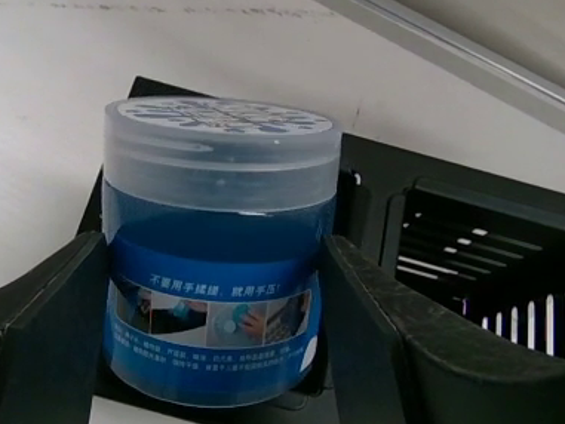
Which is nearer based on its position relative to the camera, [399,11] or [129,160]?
[129,160]

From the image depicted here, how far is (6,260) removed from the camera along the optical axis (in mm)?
298

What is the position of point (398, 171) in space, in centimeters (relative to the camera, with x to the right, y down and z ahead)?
(4.0, -1.4, 20.7)

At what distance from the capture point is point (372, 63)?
1.258 ft

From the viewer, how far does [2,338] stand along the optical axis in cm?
8.0

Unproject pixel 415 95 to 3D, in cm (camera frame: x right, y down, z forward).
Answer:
(8.6, -7.6, 38.0)

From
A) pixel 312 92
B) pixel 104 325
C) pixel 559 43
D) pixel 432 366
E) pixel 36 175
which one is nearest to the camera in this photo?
pixel 432 366

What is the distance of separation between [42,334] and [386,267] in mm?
125

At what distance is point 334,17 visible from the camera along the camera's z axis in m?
0.392

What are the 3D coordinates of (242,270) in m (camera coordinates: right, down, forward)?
(-0.010, 0.015, 0.149)

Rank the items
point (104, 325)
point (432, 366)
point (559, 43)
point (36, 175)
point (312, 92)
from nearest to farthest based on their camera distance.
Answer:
point (432, 366) → point (104, 325) → point (36, 175) → point (312, 92) → point (559, 43)

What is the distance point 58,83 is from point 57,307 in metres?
0.271

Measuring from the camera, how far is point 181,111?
6.45 inches

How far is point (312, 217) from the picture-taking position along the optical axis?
6.34 inches

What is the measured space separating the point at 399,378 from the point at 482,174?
151 mm

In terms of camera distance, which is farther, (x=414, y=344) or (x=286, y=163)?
(x=286, y=163)

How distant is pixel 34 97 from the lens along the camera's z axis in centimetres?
33.2

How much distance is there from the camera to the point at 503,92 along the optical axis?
1.314 feet

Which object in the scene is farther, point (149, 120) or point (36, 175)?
point (36, 175)

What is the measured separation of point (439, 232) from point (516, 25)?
0.246 meters

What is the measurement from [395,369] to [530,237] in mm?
157

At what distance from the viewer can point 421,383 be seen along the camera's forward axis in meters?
0.070
